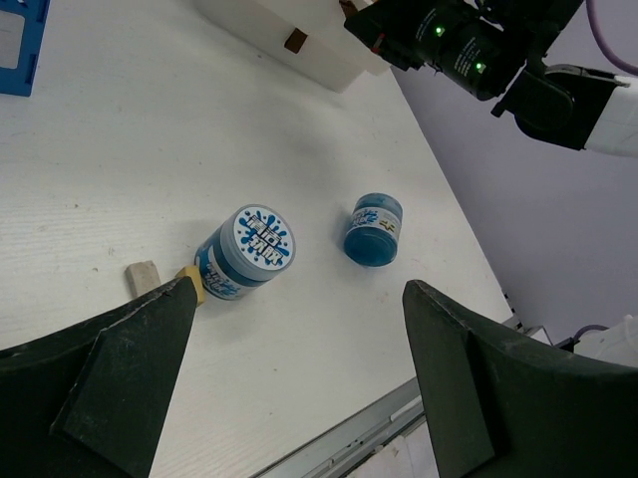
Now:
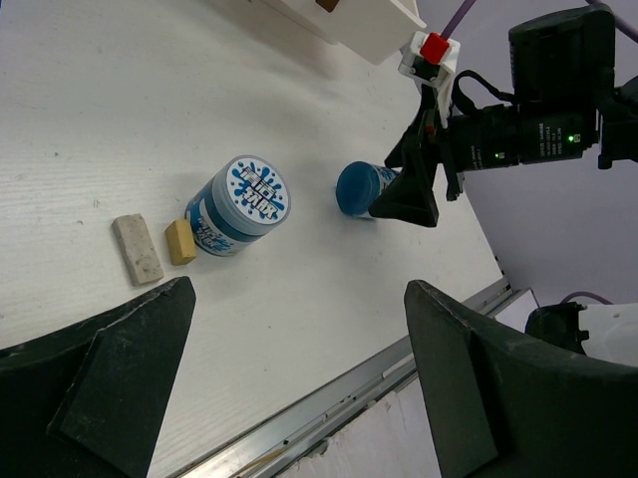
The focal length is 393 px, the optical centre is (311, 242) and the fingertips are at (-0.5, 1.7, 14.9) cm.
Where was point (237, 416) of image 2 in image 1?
[242, 461]
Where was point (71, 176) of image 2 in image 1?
[89, 226]
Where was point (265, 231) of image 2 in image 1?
[270, 276]
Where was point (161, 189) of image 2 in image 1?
[173, 236]
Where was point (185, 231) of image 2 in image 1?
[194, 276]
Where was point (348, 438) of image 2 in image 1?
out of view
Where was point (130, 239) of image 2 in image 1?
[141, 285]
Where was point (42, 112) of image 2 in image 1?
[65, 167]
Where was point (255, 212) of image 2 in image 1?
[260, 258]
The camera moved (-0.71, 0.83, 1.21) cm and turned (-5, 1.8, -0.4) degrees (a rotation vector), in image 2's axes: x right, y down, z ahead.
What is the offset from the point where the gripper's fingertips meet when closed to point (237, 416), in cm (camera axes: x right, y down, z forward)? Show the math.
Same point in image 1: (242, 461)
Lens distortion: small
Corrected for the turn = (242, 461) rotated by (5, -1.8, 0.4) degrees = (231, 419)
Parallax in x = 231 - 237 = -6 px, too small to triangulate
Estimated depth ≈ 30.6 cm
Right of the camera ≈ -5.8 cm
Down from the camera ≈ 13.7 cm
Offset = (right, down, depth) - fingertips = (-5.8, 13.7, 30.6) - (-0.5, 1.7, 14.9) = (-5.3, 12.0, 15.7) cm
Between the fingers? no
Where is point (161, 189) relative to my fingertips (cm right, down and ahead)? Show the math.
Same point in image 1: (173, 236)
Lens distortion: small
Corrected for the turn = (173, 236) rotated by (5, -1.8, 0.4) degrees = (158, 200)
Parallax in y = 200 - 189 = 11 px
Pixels from centre = 200 - 242 = -42 px
Depth = (focal length × move down - pixels from centre × move ahead) / parallax = (393 × 0.83 - (-42) × 1.21) / 11 = (326.19 - (-50.82)) / 11 = 377.01 / 11 = 34.3 cm
Right of the camera = (x - centre x) × depth / focal length = (161 - 311) × 34.3 / 393 = -13.1 cm
Down from the camera = (y - centre y) × depth / focal length = (189 - 242) × 34.3 / 393 = -4.6 cm
Offset = (right, down, depth) - fingertips = (-13.1, -4.6, 34.3) - (-0.5, 1.7, 14.9) = (-12.6, -6.3, 19.4) cm
Between the fingers? no
